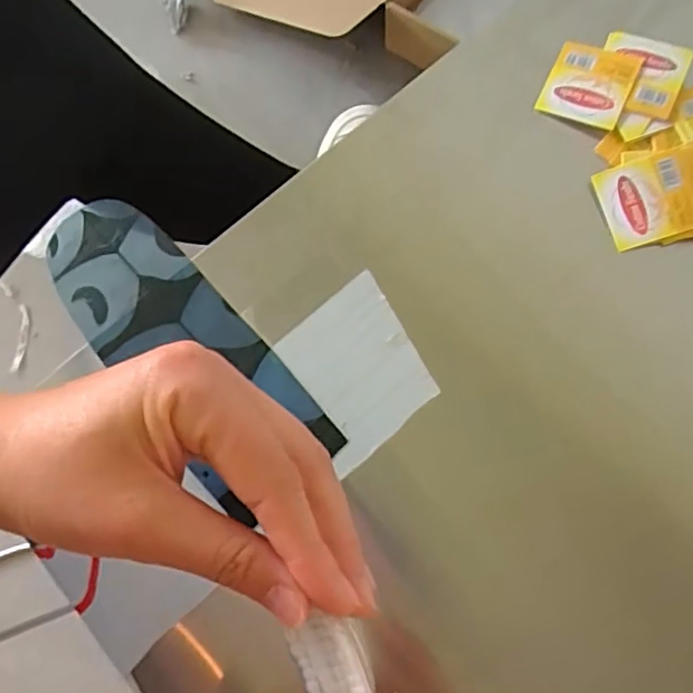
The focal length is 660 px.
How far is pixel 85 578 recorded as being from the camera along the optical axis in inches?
11.25

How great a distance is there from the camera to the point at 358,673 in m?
0.201

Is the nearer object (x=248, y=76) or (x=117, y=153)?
(x=117, y=153)

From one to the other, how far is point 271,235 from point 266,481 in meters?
0.161

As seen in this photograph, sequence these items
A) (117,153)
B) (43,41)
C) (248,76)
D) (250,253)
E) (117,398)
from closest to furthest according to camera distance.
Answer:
(117,398) < (250,253) < (43,41) < (117,153) < (248,76)

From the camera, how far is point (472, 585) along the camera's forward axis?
0.659 metres

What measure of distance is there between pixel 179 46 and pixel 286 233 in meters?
0.681

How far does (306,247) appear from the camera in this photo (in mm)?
318

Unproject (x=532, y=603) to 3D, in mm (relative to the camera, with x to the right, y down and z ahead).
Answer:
(181, 250, 640)

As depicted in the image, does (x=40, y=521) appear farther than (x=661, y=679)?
No

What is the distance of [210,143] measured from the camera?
49.2 centimetres

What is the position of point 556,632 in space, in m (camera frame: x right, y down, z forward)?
(0.201, 0.273, 0.629)

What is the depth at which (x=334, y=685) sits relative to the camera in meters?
0.204

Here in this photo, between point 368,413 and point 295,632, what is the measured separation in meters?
0.111

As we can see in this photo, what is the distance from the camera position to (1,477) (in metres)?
0.197

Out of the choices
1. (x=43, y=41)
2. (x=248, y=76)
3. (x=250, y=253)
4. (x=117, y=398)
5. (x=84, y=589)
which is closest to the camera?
(x=117, y=398)

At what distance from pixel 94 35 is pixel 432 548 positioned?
1.772 feet

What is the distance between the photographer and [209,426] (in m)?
0.192

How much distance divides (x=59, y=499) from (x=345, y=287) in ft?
0.530

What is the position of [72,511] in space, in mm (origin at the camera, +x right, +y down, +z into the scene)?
(-80, 48, 192)

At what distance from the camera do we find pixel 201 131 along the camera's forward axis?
1.592 ft

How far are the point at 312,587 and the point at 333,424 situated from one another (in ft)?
0.345
